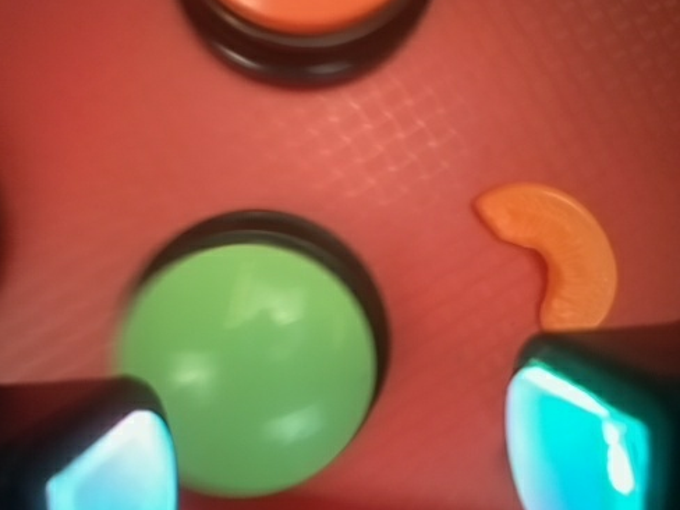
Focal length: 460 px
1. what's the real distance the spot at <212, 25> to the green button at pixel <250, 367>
102 mm
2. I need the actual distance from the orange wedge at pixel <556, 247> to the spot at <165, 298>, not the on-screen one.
121 mm
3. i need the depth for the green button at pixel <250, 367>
124 mm
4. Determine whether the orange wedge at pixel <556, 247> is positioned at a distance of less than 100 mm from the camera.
No
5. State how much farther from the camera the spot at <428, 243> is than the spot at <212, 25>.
22 mm
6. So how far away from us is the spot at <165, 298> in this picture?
123 mm
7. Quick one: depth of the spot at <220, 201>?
153 mm
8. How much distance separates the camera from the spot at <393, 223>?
157 mm
